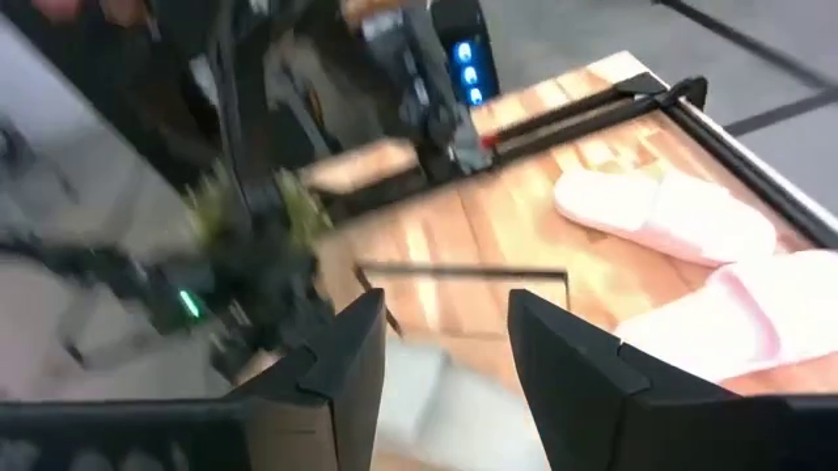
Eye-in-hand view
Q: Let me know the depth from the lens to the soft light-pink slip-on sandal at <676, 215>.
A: 48.9 centimeters
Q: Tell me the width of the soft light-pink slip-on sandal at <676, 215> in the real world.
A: 9.7 centimeters
